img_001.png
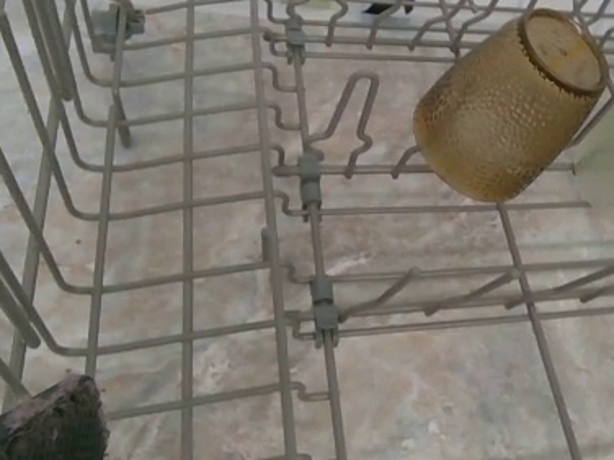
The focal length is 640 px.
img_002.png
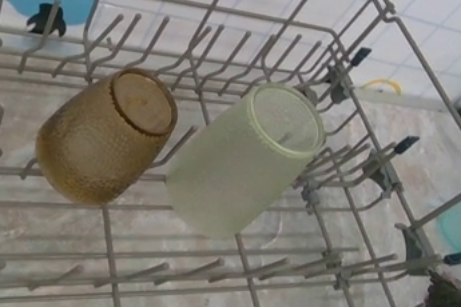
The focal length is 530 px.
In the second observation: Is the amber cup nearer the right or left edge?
left
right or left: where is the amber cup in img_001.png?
right
